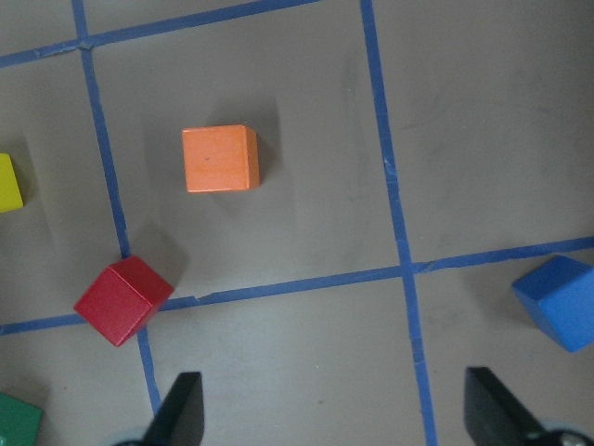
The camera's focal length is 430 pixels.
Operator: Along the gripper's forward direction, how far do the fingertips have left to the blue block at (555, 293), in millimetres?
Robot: About 157 millimetres.
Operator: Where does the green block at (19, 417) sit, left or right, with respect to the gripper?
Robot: Left.
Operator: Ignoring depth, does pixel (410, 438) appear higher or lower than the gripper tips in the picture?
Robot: Lower.
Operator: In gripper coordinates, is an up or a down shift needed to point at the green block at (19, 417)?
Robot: Down.
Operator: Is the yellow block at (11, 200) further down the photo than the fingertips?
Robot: No.
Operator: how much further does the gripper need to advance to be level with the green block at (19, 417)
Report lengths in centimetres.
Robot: About 21.9 centimetres.
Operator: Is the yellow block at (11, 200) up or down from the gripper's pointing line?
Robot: Up.
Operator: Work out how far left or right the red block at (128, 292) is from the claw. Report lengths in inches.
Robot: 5.8 inches to the left.
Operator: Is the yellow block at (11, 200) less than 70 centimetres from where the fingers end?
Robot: Yes.
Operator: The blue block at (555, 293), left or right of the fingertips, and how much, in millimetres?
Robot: 176 millimetres to the right.
